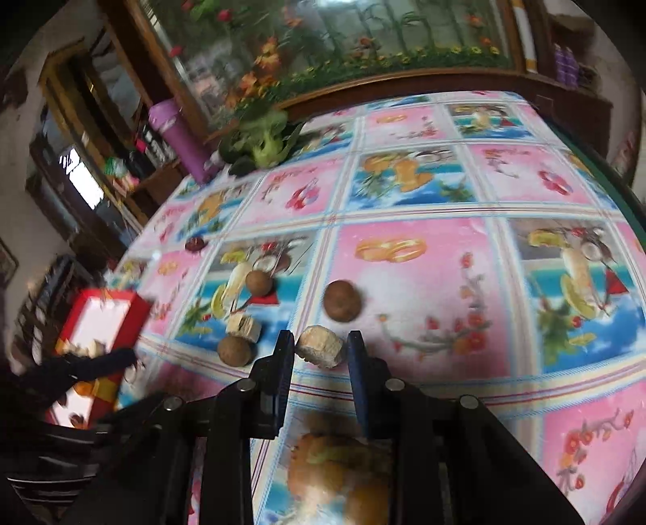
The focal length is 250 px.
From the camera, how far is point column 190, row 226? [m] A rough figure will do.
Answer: I'd say 0.35 m.
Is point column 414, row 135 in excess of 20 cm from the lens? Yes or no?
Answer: Yes.
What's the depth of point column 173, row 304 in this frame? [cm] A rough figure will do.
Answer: 24 cm from the camera.
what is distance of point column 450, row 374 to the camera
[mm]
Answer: About 111 mm.
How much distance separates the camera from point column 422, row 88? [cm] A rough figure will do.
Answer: The camera is 81 cm from point column 422, row 88.
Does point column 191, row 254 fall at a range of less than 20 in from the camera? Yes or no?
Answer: Yes.
